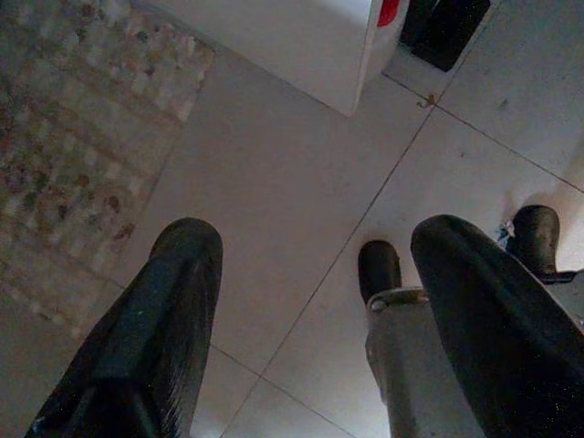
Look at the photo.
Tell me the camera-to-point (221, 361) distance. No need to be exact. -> 69 centimeters
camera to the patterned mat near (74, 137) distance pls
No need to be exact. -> 68 centimeters
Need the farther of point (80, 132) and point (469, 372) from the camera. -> Point (80, 132)
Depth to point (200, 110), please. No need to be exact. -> 64 centimeters
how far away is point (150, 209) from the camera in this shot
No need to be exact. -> 67 centimeters
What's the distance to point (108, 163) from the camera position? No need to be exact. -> 67 centimeters
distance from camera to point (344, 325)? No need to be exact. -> 65 centimeters
